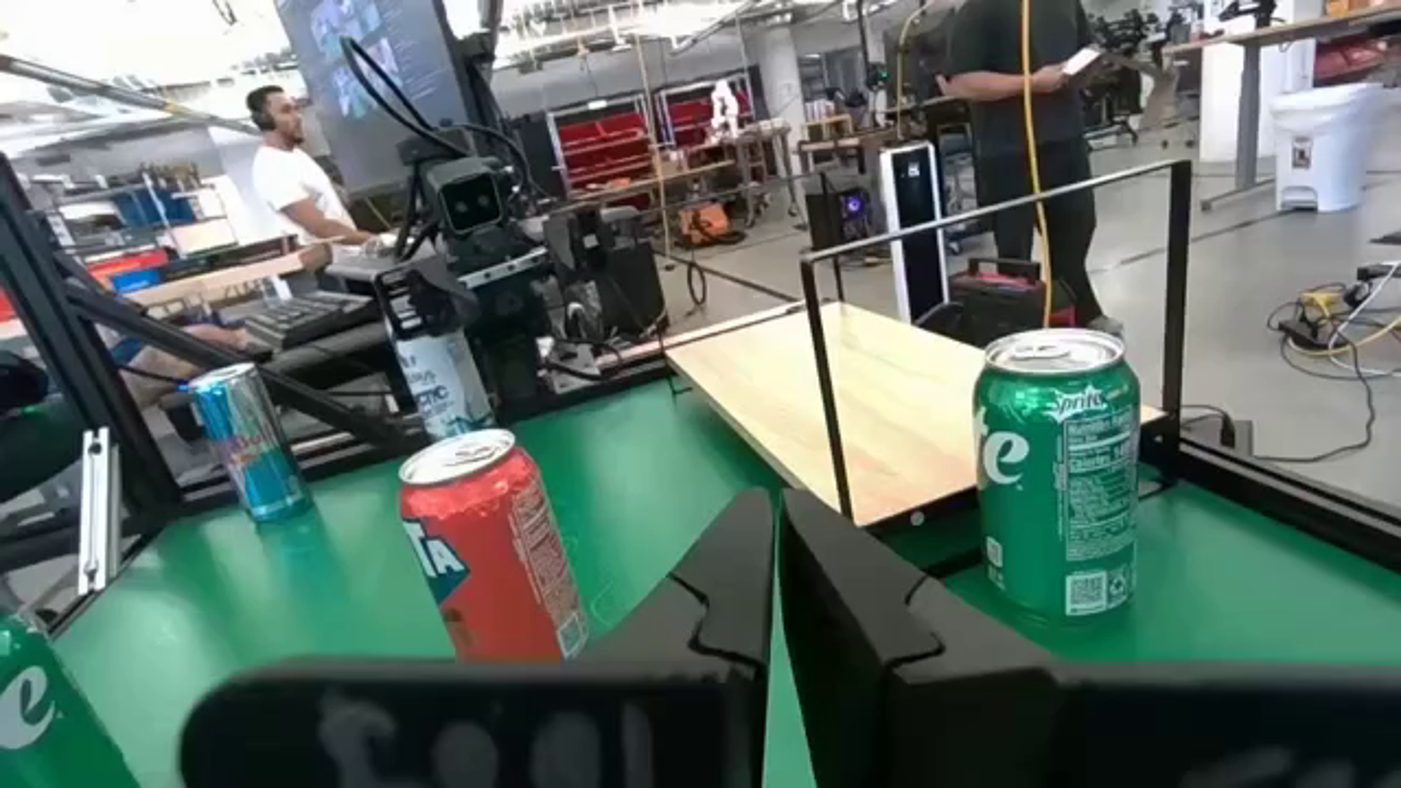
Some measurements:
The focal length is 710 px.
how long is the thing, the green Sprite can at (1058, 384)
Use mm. The actual length of the green Sprite can at (1058, 384) is close to 129 mm.
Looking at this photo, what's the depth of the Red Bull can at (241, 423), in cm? The estimated depth of the Red Bull can at (241, 423) from the camera is 59.5 cm.
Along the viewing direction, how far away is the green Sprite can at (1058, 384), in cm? From the lens, the green Sprite can at (1058, 384) is about 27.8 cm away.
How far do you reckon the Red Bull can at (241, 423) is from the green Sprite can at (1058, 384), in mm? Measured point to point, the Red Bull can at (241, 423) and the green Sprite can at (1058, 384) are 624 mm apart.
